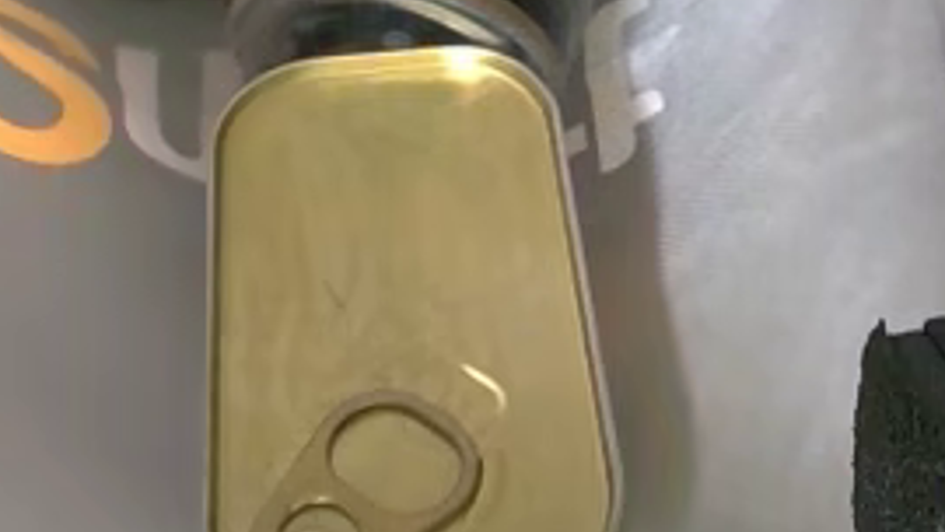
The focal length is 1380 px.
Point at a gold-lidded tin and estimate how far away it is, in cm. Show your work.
Position in the image: (411, 456)
Edge pixels: (211, 385), (603, 385)
Size in the image = 603 - 211 = 392 px
True size ≈ 5.7 cm
Distance from the camera = focal length × true size / size in the image = 1380 × 5.7 / 392 = 20.1 cm
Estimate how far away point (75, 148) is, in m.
0.270
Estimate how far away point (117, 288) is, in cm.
25.9
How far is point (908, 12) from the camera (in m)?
0.286
